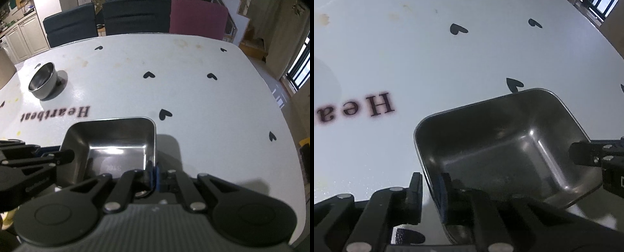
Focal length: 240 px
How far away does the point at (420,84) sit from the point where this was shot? 9.8in
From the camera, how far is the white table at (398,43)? 10.8in
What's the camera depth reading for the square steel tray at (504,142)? 8.8in
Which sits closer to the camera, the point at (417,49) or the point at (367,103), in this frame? the point at (367,103)
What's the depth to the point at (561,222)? 3.0in
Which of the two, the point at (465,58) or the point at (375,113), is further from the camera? the point at (465,58)
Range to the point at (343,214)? 2.8in
